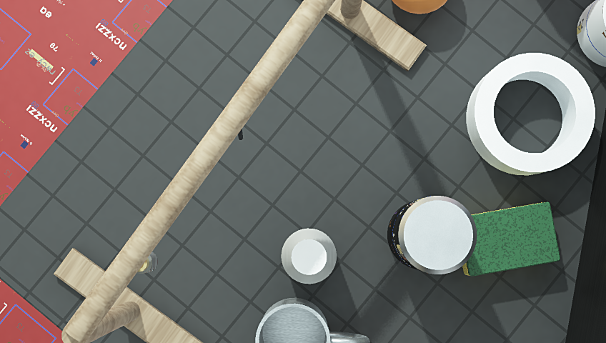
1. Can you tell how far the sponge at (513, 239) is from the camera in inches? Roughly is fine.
35 in
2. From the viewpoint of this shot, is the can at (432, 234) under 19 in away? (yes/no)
no
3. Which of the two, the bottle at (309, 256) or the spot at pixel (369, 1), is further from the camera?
the spot at pixel (369, 1)
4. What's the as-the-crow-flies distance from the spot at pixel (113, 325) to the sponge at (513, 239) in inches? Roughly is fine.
15 in
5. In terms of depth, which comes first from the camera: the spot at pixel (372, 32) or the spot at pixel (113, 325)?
the spot at pixel (113, 325)
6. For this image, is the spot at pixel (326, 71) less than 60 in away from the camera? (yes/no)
yes
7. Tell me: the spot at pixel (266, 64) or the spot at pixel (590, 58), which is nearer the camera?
the spot at pixel (266, 64)
